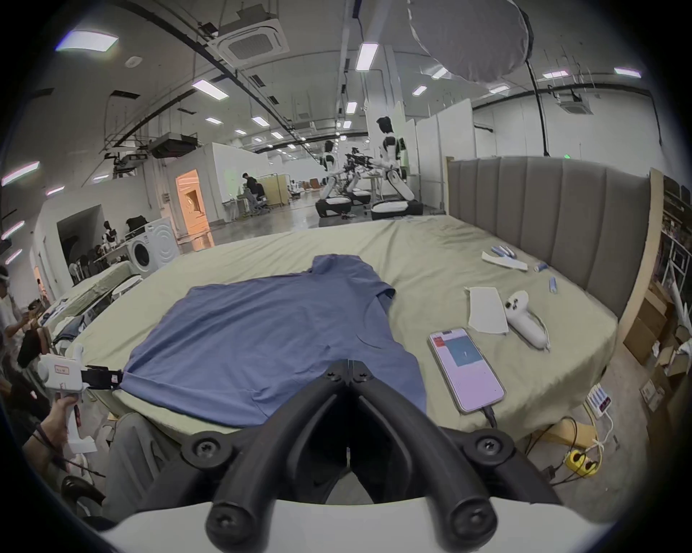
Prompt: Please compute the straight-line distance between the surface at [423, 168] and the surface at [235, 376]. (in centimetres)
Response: Around 449.1 cm, point to point.

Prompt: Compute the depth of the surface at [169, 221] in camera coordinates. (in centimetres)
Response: Estimated at 228.4 cm.

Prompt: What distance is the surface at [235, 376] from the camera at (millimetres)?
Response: I'd say 282 mm.

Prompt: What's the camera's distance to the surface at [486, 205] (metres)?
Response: About 0.764 m from the camera.

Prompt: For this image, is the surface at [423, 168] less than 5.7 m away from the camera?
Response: Yes.

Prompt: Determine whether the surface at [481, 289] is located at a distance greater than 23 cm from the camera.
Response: Yes.

